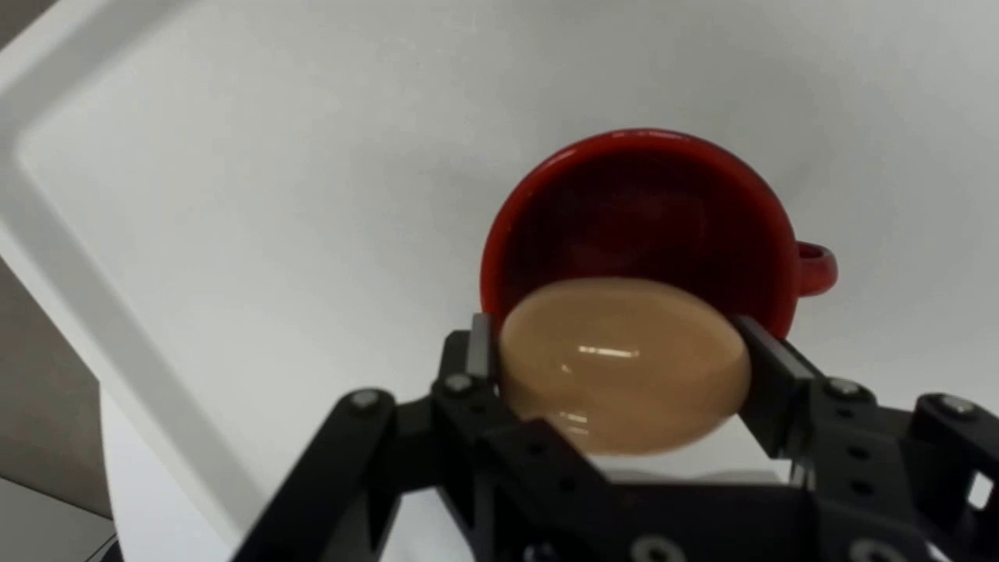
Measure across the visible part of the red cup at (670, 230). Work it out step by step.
True span: about 8.7 cm
Opposite edges: (494, 222), (794, 237)
Apparent span = sqrt((794 - 494)^2 + (237 - 222)^2) = 300 px
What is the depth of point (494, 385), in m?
0.126
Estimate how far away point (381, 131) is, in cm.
25.2
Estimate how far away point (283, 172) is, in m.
0.263
